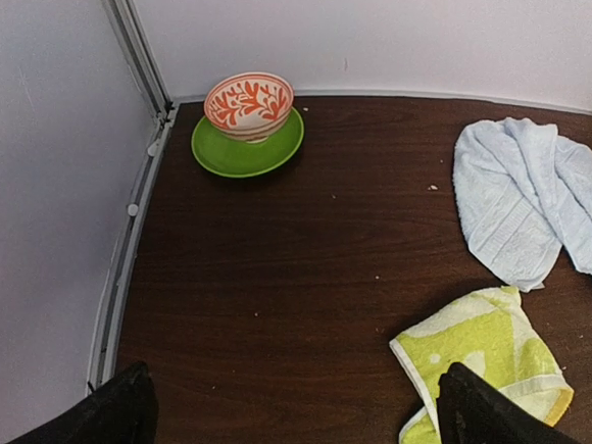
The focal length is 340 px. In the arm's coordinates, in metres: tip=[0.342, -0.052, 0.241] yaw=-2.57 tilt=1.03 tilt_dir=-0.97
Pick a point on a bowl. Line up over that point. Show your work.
Bowl: at (247, 106)
Spot straight below the gripper: (308, 406)
Gap right in the image ≈ -0.080 m
Gap up in the image ≈ 0.371 m
Image right, in the arm's axes = (cos(yaw), sin(yaw)) = (cos(-2.57), sin(-2.57)) = (-0.841, -0.541)
Image up, in the arm's axes = (-sin(yaw), cos(yaw)) = (0.541, -0.841)
Move = gap right × image right + gap up × image up = -0.080 × (-0.841, -0.541) + 0.371 × (0.541, -0.841) = (0.268, -0.269) m
Goal = tip + move = (0.342, -0.052) + (0.268, -0.269) = (0.610, -0.321) m
Distance to move = √(0.268² + (-0.269)²) = 0.380 m
Lined up already (within 0.02 m)? 0.380 ≥ 0.02, so no
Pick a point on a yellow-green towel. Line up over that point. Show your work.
Yellow-green towel: at (483, 331)
Spot straight below the gripper: (308, 406)
Gap right in the image ≈ 0.167 m
Gap up in the image ≈ 0.054 m
Image right, in the arm's axes = (cos(yaw), sin(yaw)) = (cos(-2.57), sin(-2.57)) = (-0.841, -0.541)
Image up, in the arm's axes = (-sin(yaw), cos(yaw)) = (0.541, -0.841)
Move = gap right × image right + gap up × image up = 0.167 × (-0.841, -0.541) + 0.054 × (0.541, -0.841) = (-0.111, -0.136) m
Goal = tip + move = (0.342, -0.052) + (-0.111, -0.136) = (0.231, -0.188) m
Distance to move = √((-0.111)² + (-0.136)²) = 0.176 m
Lined up already (within 0.02 m)? 0.176 ≥ 0.02, so no
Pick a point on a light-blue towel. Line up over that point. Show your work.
Light-blue towel: at (531, 194)
Spot straight below the gripper: (308, 406)
Gap right in the image ≈ 0.294 m
Gap up in the image ≈ 0.220 m
Image right, in the arm's axes = (cos(yaw), sin(yaw)) = (cos(-2.57), sin(-2.57)) = (-0.841, -0.541)
Image up, in the arm's axes = (-sin(yaw), cos(yaw)) = (0.541, -0.841)
Move = gap right × image right + gap up × image up = 0.294 × (-0.841, -0.541) + 0.220 × (0.541, -0.841) = (-0.128, -0.344) m
Goal = tip + move = (0.342, -0.052) + (-0.128, -0.344) = (0.214, -0.396) m
Distance to move = √((-0.128)² + (-0.344)²) = 0.367 m
Lined up already (within 0.02 m)? 0.367 ≥ 0.02, so no
